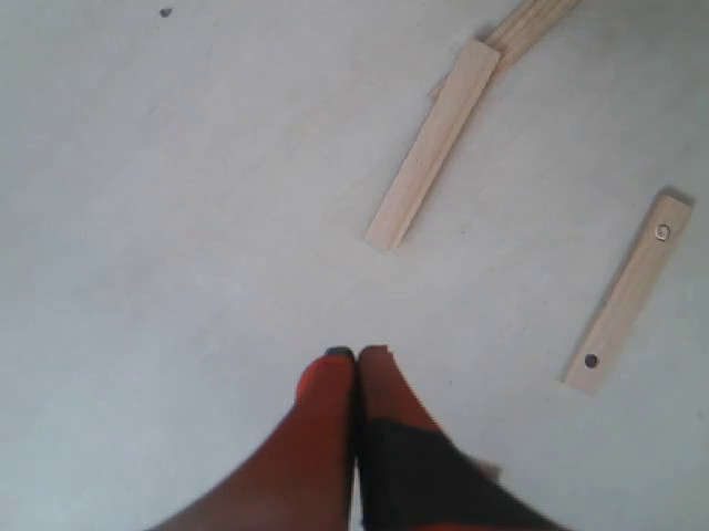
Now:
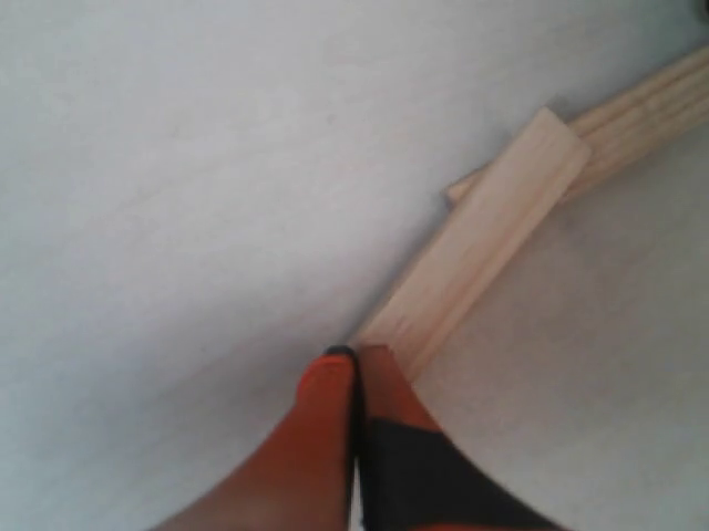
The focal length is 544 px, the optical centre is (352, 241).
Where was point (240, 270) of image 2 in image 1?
[332, 163]
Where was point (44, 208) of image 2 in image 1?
[244, 157]
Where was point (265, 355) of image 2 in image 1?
[353, 199]
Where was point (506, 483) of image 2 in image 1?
[485, 235]
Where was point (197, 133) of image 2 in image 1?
[296, 105]
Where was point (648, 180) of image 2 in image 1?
[539, 58]
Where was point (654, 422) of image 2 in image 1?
[563, 189]
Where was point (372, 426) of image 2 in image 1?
on the gripper
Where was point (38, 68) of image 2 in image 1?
[223, 96]
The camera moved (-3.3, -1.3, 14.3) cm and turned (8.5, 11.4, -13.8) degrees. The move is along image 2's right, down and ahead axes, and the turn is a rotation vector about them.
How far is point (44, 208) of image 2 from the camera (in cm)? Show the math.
Same point in image 1: (244, 157)
Lens distortion: small
Without the rotation = (244, 157) rotated by (-8.5, -11.4, 13.8) degrees = (144, 198)
Disparity in x = 144 - 44 = 100 px
Pixels from centre = 144 - 352 = -208 px
Depth = (focal length × move right - pixels from centre × move ahead) / disparity = (544 × (-3.3) - (-208) × 14.3) / 100 = (-1795.2 - (-2974.4)) / 100 = 1179.2 / 100 = 11.8 cm
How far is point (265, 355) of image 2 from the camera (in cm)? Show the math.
Same point in image 1: (353, 199)
Lens distortion: small
Without the rotation = (353, 199) rotated by (-8.5, -11.4, 13.8) degrees = (245, 268)
Disparity in y = 268 - 355 = -87 px
Pixels from centre = 268 - 241 = 27 px
Depth = (focal length × move down - pixels from centre × move ahead) / disparity = (544 × (-1.3) - 27 × 14.3) / (-87) = (-707.2 - 386.1) / (-87) = -1093.3 / (-87) = 12.6 cm
